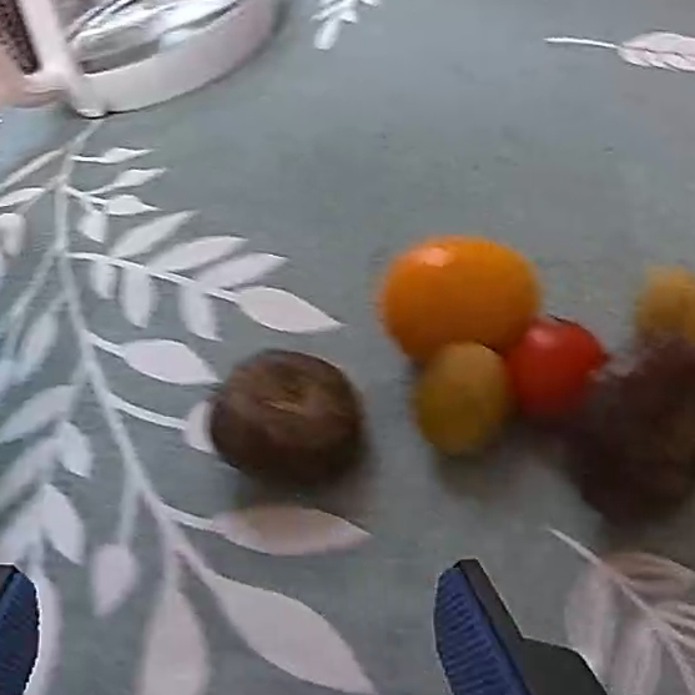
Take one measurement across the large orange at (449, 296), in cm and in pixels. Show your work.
Actual size ≈ 4.5 cm
Edge pixels: (378, 304), (539, 287)
Apparent size = √((539 - 378)² + (304 - 287)²) = 162 px
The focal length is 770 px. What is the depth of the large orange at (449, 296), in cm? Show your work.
Depth = focal length × actual size / apparent size = 770 × 4.5 / 162 = 21.4 cm
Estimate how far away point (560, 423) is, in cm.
18.5
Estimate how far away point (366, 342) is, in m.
0.23
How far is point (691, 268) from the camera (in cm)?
20.5
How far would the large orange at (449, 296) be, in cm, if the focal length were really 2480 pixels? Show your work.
Depth = focal length × actual size / apparent size = 2480 × 4.5 / 162 = 68.9 cm
